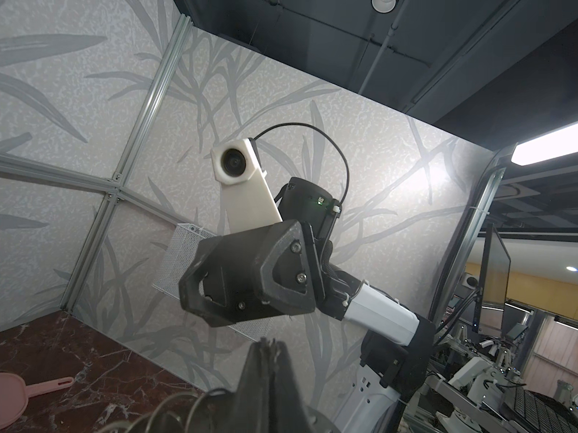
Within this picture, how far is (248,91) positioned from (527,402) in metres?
1.02

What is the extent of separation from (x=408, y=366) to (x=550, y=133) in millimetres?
576

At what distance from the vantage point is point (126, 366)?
0.62 metres

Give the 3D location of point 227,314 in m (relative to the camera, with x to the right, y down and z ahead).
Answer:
(-0.046, 0.068, 0.178)

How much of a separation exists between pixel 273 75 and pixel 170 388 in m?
0.91

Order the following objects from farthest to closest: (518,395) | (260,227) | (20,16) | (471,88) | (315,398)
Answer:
(471,88), (315,398), (518,395), (20,16), (260,227)

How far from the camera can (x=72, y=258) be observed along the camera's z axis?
27.98 inches

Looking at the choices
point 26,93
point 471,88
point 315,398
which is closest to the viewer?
point 26,93

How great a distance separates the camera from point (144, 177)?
0.77 metres

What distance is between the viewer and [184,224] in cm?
70.0

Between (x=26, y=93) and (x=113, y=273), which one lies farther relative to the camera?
(x=113, y=273)

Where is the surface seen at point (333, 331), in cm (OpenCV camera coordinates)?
(13.2, 32.9, 76.3)

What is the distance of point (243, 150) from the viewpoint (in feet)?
0.65

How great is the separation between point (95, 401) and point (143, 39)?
2.843 ft

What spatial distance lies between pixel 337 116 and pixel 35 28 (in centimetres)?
72.8

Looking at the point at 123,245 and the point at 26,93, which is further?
the point at 123,245

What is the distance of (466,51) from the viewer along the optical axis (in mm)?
2402

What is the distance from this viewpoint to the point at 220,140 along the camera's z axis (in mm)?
782

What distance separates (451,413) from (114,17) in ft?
6.08

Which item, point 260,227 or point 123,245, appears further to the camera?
point 123,245

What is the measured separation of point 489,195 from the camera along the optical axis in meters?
0.74

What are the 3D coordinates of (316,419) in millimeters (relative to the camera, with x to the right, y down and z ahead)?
(52, 378, 494)

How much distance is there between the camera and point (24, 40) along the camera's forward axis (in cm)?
41.7
